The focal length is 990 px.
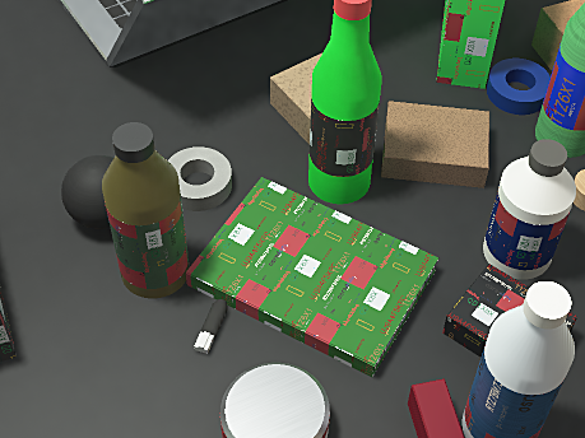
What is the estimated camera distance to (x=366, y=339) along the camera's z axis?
82.7 cm

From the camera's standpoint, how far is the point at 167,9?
90.6 centimetres

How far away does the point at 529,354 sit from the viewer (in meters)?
0.669

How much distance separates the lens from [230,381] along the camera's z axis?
0.824 meters

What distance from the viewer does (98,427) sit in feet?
2.621

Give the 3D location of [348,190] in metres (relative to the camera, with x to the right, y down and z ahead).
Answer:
(0.052, -0.027, 0.925)

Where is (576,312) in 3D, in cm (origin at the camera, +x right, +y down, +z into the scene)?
(25.2, 8.3, 86.8)

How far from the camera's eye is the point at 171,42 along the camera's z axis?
1061 mm

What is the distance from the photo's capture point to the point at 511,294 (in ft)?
2.765

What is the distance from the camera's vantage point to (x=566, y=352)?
67.7cm

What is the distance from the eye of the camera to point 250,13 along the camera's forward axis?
3.601 ft

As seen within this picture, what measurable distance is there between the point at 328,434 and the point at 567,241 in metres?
0.300

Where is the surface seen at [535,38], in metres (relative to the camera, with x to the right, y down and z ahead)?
(0.266, -0.197, 1.066)
